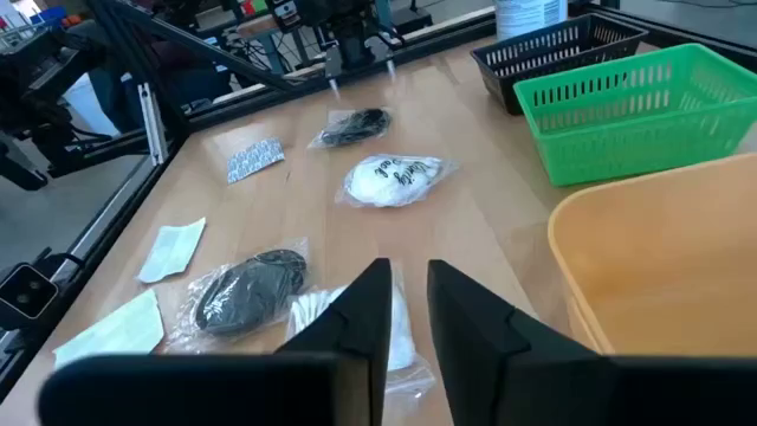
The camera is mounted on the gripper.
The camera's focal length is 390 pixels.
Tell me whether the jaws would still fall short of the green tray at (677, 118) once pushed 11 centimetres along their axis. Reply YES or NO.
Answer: YES
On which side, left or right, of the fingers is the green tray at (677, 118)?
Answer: right
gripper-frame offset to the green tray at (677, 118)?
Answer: right by 19.9 centimetres; up by 2.3 centimetres; forward by 17.6 centimetres
